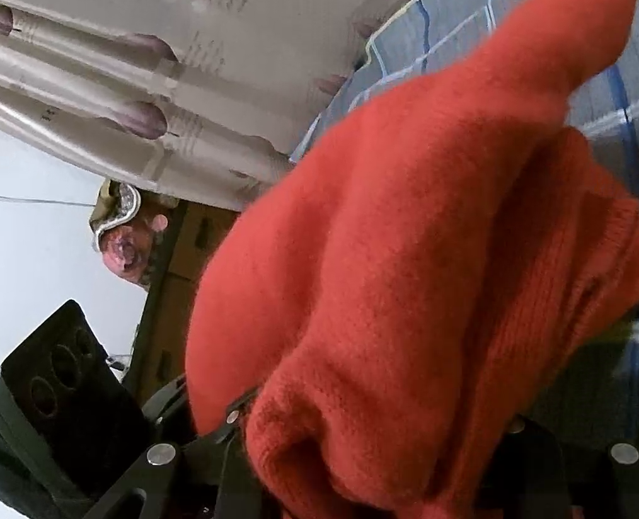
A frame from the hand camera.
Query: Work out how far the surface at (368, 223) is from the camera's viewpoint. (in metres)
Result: 0.068 m or so.
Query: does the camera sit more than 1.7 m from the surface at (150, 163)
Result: No
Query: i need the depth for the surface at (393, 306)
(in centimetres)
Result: Depth: 6.2 cm.
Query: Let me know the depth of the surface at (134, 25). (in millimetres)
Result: It's about 536 mm away.
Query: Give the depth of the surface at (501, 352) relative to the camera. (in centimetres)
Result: 6.9 cm or so.
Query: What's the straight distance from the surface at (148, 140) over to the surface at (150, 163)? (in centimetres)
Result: approx 20.7 cm
